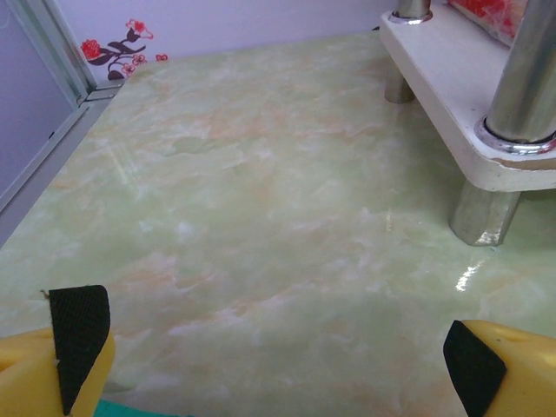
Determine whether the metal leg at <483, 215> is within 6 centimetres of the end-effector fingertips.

no

